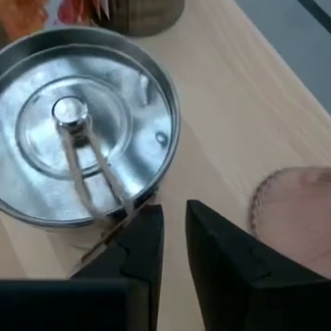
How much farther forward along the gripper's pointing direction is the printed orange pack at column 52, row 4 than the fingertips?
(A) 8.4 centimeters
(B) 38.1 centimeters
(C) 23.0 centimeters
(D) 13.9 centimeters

A

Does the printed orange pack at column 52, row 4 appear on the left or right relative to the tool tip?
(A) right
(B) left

B

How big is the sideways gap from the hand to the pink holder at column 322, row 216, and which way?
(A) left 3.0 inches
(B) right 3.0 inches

B

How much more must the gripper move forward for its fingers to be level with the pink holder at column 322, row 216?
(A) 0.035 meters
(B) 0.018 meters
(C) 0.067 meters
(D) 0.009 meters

A

